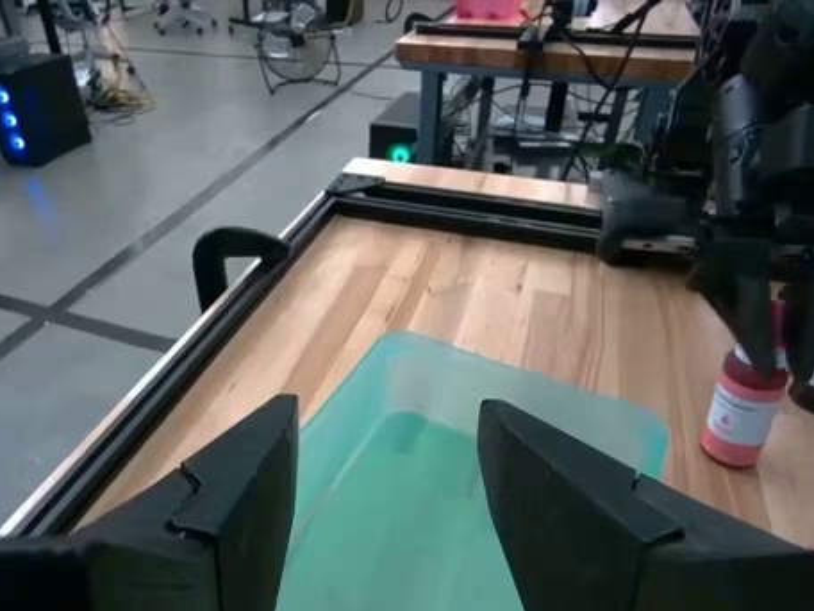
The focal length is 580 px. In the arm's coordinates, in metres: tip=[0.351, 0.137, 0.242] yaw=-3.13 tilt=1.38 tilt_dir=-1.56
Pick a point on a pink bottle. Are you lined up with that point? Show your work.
Pink bottle: pixel (739, 410)
Spot straight below the gripper: below the image
Error right in the image ≈ 0.235 m
Error up in the image ≈ 0.201 m
Image right, in the arm's axes = (cos(yaw), sin(yaw)) = (cos(-3.13), sin(-3.13)) = (-1.000, -0.012)
Image up, in the arm's axes = (-sin(yaw), cos(yaw)) = (0.012, -1.000)
Move = error right × image right + error up × image up = 0.235 × (-1.000, -0.012) + 0.201 × (0.012, -1.000) = (-0.233, -0.204) m
Goal = tip + move = (0.351, 0.137) + (-0.233, -0.204) = (0.118, -0.067) m
Length of the move = √((-0.233)² + (-0.204)²) = 0.310 m
Lined up (within 0.02 m)? 0.310 ≥ 0.02, so no
